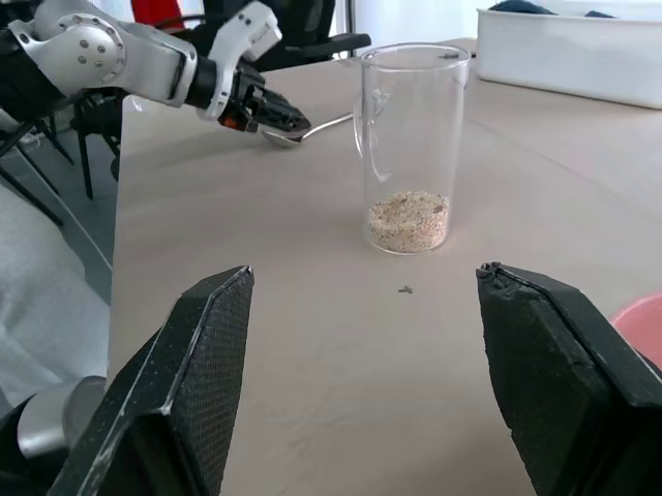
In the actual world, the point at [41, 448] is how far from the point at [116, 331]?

187 millimeters.

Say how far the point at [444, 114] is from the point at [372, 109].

40 millimeters.

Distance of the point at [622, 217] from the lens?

283 millimeters.

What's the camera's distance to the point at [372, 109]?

235 millimeters.

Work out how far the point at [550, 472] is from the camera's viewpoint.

67 millimeters.

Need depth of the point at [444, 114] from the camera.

229 millimeters.

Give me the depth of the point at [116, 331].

242 millimeters.

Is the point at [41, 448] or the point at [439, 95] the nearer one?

The point at [439, 95].

